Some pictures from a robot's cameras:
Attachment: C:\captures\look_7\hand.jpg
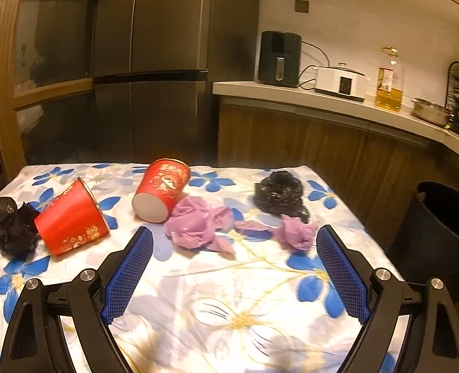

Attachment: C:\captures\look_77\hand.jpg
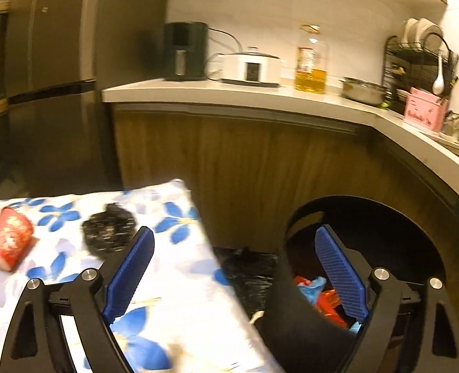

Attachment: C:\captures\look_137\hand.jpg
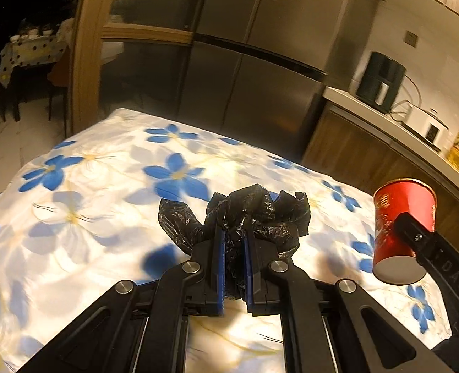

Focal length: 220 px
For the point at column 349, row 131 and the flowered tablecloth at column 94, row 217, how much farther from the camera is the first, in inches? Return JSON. {"estimate_in": 23.1}
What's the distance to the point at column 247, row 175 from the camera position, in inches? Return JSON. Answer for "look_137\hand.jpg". {"estimate_in": 14.1}
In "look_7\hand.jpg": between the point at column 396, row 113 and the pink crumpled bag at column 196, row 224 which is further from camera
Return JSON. {"estimate": "point at column 396, row 113"}
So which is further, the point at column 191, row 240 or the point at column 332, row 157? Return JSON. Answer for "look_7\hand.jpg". {"estimate": "point at column 332, row 157"}
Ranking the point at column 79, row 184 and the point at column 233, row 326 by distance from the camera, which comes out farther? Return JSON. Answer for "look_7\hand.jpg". {"estimate": "point at column 79, row 184"}
